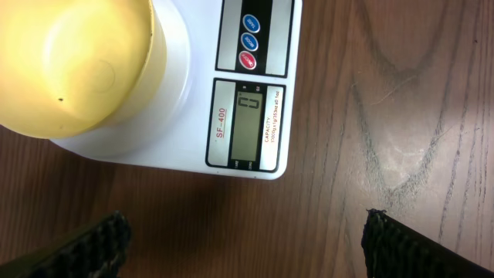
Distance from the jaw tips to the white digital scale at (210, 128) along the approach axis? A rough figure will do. Roughly 10 centimetres
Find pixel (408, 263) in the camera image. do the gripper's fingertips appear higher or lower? Higher
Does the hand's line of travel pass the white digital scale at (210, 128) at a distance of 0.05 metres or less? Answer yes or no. Yes
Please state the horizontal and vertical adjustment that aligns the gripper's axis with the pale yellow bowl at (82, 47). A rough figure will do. 12 centimetres to the left, then 5 centimetres up
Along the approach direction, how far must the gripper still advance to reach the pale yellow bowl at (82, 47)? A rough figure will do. Roughly 12 centimetres
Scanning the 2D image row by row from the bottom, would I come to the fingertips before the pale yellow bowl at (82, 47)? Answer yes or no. Yes
